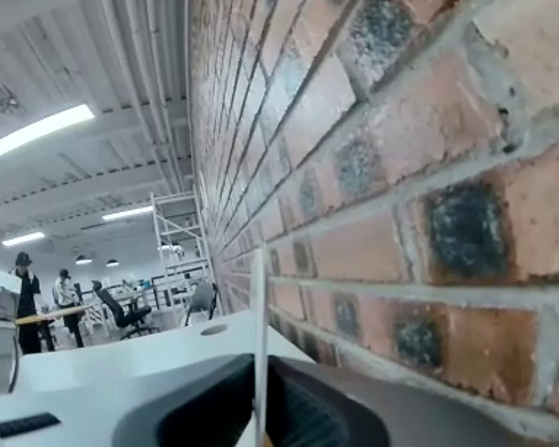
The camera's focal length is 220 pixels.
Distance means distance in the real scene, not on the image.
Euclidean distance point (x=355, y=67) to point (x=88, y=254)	554.7 centimeters
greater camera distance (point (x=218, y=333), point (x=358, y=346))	point (x=218, y=333)
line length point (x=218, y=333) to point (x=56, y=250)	576.8 centimeters
